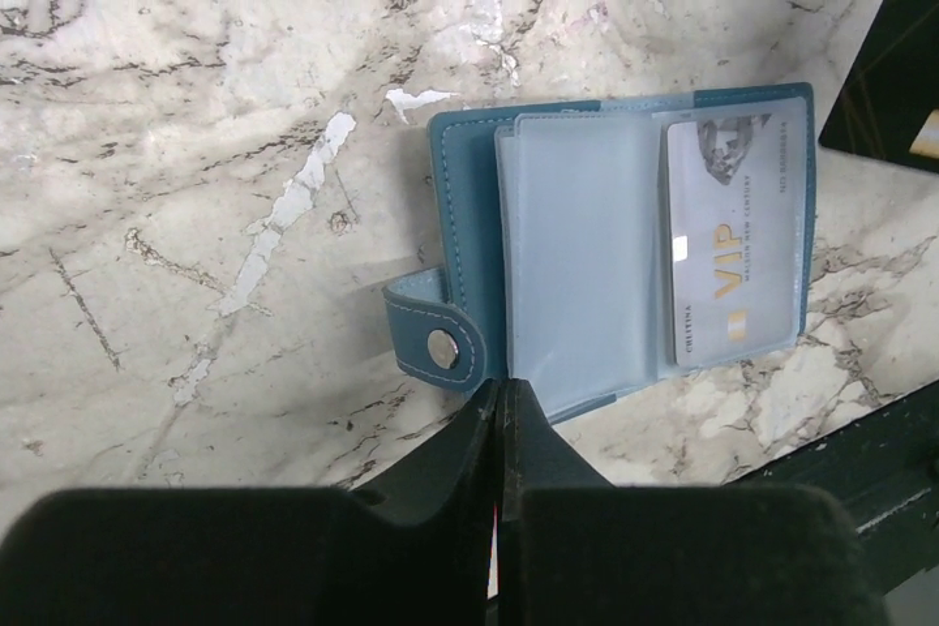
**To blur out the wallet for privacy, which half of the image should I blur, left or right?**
Right

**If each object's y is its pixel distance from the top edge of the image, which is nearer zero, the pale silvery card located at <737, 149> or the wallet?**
The pale silvery card

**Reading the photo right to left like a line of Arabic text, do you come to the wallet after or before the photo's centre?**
Before

